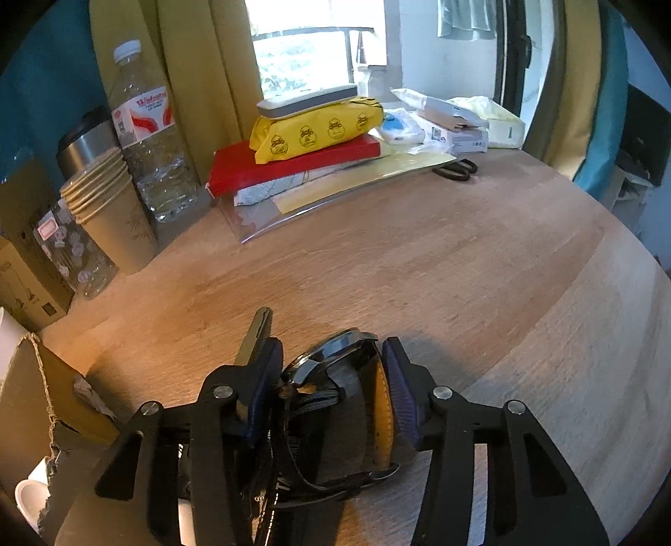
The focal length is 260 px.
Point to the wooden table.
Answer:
(461,261)

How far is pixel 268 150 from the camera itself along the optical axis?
0.21 meters

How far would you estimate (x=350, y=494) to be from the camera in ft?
0.27

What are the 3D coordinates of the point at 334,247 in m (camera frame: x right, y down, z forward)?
(0.002, -0.021, 0.194)

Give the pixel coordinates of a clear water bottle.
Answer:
[147,139]

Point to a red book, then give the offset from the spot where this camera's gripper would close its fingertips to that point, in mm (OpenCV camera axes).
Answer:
[289, 162], offset (-42, -145, 102)

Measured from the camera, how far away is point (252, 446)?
0.07 metres

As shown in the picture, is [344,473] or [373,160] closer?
[344,473]

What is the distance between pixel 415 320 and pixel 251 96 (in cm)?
30.6

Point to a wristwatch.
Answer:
[336,357]

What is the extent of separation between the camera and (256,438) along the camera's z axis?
0.07 meters

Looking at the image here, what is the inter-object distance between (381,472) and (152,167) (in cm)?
31.3

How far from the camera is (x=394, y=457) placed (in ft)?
0.32

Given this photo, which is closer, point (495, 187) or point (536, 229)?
point (536, 229)

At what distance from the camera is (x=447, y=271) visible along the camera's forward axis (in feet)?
0.54

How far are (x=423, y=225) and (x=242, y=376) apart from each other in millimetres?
174

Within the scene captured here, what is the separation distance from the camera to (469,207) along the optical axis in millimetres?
209

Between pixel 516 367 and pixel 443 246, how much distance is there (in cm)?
10.2

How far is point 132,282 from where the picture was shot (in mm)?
199

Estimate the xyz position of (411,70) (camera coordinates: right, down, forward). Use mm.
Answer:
(644, -1651, 1537)

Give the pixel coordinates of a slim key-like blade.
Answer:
(256,332)

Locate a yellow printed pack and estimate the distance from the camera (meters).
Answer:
[319,126], 0.217 meters

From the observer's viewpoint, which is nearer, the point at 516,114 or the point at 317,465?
the point at 317,465
